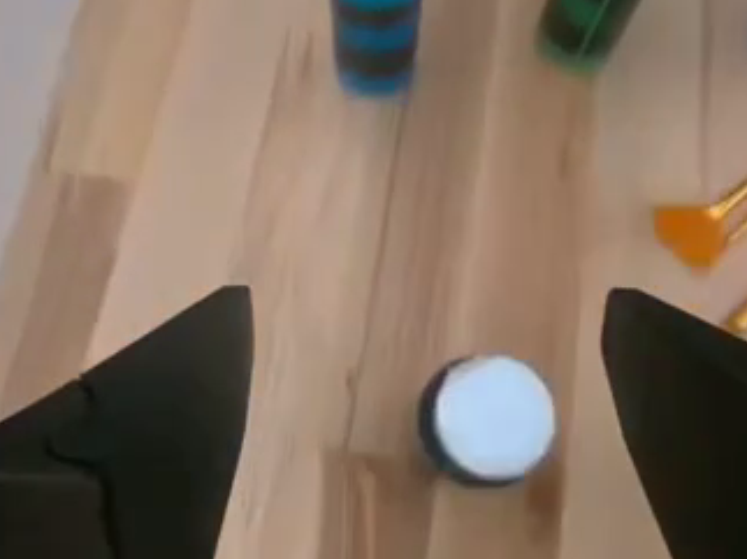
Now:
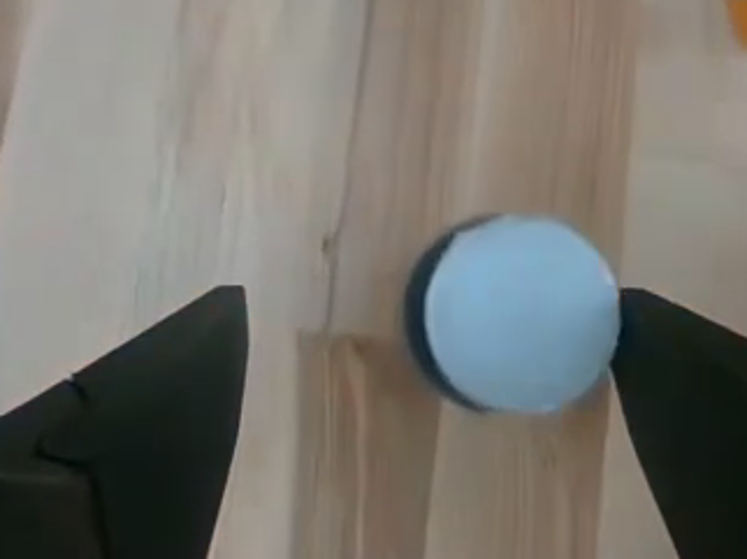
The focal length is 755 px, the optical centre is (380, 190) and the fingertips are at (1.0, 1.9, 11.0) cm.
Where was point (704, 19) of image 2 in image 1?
[632, 224]
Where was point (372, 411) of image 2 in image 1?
[378, 514]
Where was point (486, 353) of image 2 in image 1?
[477, 437]
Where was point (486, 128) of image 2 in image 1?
[472, 295]
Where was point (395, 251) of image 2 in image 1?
[401, 387]
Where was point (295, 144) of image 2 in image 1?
[328, 303]
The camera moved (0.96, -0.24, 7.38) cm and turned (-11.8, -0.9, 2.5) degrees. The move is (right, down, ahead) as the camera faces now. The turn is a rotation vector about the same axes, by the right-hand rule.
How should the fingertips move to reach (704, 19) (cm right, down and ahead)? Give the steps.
Same point in image 1: (632, 224)
Lens distortion: small
Without the rotation = (632, 224) rotated by (11.8, 0.9, -2.5) degrees = (647, 56)
Parallax in x = 647 − 704 = -57 px
Pixels from centre = 647 − 380 = 267 px
Depth = (focal length × move right − pixels from centre × move ahead) ÷ parallax = (755 × 0.96 − 267 × 7.38) ÷ (-57) = (724.8 − 1970.46) ÷ (-57) = -1245.66 ÷ (-57) = 21.9 cm
Right of the camera = (x − centre x) × depth ÷ focal length = (704 − 380) × 21.9 ÷ 755 = 9.4 cm
Down from the camera = (y − centre y) × depth ÷ focal length = (19 − 190) × 21.9 ÷ 755 = -5.0 cm
Offset = (right, down, depth) − fingertips = (9.4, -5.0, 21.9) − (1.0, 1.9, 11.0) = (8.4, -6.9, 10.9) cm
Between the fingers? no
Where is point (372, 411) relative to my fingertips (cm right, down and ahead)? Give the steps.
Same point in image 1: (378, 514)
Lens distortion: small
Without the rotation = (378, 514) rotated by (11.8, 0.9, -2.5) degrees = (400, 342)
Parallax in y = 342 − 411 = -69 px
Pixels from centre = 342 − 190 = 152 px
Depth = (focal length × move down − pixels from centre × move ahead) ÷ parallax = (755 × (-0.24) − 152 × 7.38) ÷ (-69) = (-181.2 − 1121.76) ÷ (-69) = -1302.96 ÷ (-69) = 18.9 cm
Right of the camera = (x − centre x) × depth ÷ focal length = (372 − 380) × 18.9 ÷ 755 = -0.2 cm
Down from the camera = (y − centre y) × depth ÷ focal length = (411 − 190) × 18.9 ÷ 755 = 5.5 cm
Offset = (right, down, depth) − fingertips = (-0.2, 5.5, 18.9) − (1.0, 1.9, 11.0) = (-1.2, 3.6, 7.9) cm
Between the fingers? no
